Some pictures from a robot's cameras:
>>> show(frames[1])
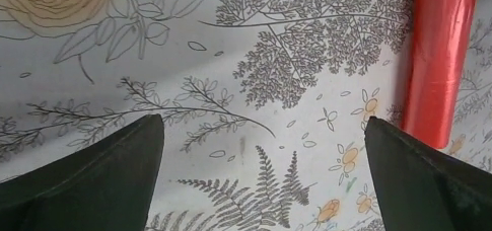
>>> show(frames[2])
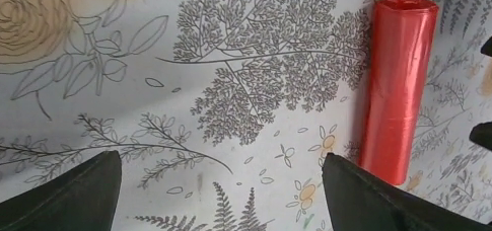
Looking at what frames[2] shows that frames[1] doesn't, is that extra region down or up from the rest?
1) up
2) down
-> 1)
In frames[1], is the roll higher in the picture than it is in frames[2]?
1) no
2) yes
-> 2)
